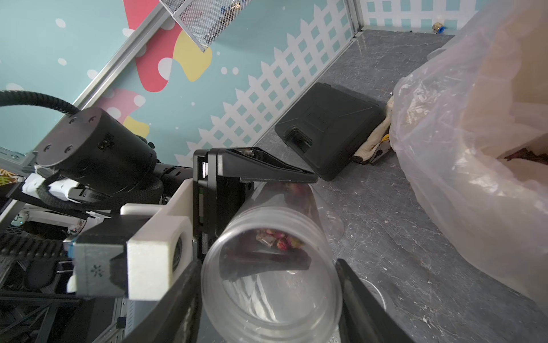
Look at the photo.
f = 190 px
Tell me the distance from the viewpoint to the spot at pixel (x=306, y=240). 8.6 centimeters
what depth is the spot at pixel (x=455, y=176) at 12.1 centimeters
Am I right that the spot at pixel (x=150, y=121) is closer to the camera than the spot at pixel (x=56, y=157), or not? no
the spot at pixel (x=236, y=228) further than 4 centimeters from cam yes
Estimate the distance that separates the spot at pixel (x=56, y=157) and the spot at pixel (x=404, y=80). 28.7 centimeters
From the camera's point of view, how much farther is the spot at pixel (x=333, y=140) than the spot at pixel (x=404, y=80)? 26.7 centimeters
